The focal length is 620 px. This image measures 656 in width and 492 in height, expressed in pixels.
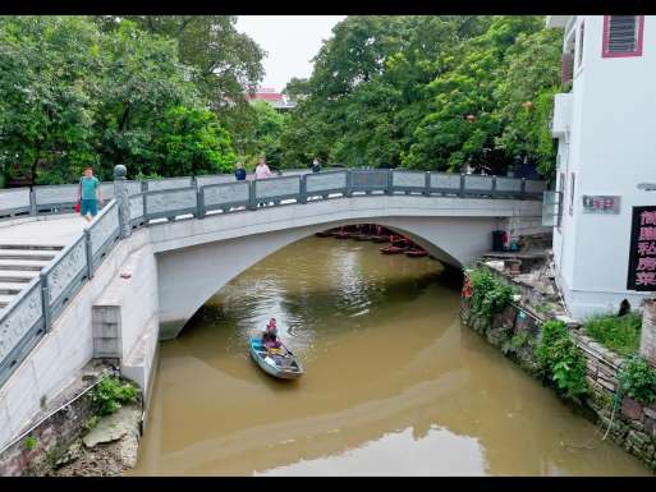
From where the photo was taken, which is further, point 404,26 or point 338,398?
point 404,26

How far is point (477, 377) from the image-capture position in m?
14.4

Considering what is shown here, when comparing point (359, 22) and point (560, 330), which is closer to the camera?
point (560, 330)

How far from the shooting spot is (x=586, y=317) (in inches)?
526

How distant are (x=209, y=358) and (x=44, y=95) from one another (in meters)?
8.52

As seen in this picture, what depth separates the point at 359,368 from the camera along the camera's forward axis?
577 inches

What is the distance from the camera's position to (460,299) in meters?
21.1

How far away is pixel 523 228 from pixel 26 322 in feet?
59.2

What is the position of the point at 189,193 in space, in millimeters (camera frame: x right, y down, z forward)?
(-3277, -1244, 14592)

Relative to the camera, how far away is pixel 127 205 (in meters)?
12.3

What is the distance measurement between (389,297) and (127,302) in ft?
39.3

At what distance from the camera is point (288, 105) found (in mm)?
72480

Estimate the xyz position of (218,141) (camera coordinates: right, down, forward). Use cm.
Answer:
(-400, -381, 2241)

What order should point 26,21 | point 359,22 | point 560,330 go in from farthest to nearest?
point 359,22 > point 26,21 > point 560,330

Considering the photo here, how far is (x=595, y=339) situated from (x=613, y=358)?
3.67 ft

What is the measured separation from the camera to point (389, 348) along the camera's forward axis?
16268 mm

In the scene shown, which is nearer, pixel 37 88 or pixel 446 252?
pixel 37 88

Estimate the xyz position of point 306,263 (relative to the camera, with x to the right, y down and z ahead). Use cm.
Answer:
(-95, 78, 2689)

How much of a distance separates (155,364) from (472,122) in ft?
52.8

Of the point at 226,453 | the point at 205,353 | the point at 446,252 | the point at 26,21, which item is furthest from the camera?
the point at 446,252

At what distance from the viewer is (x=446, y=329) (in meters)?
18.1

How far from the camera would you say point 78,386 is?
8976 millimetres

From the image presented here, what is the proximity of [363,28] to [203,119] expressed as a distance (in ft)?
33.7
